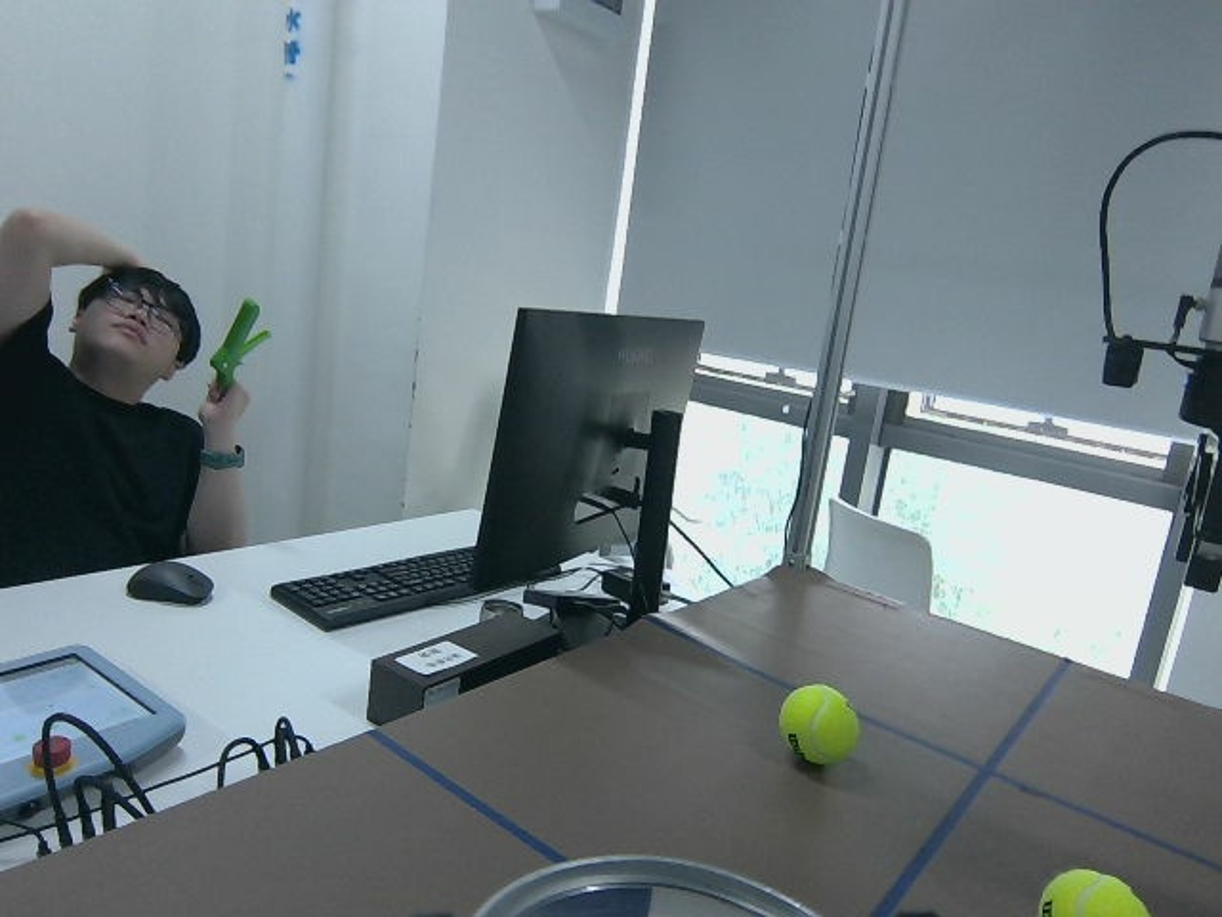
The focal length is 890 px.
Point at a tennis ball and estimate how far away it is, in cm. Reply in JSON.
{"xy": [821, 726], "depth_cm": 75.9}
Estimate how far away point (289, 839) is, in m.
0.59
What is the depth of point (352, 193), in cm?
235.1
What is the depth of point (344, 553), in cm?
141.9
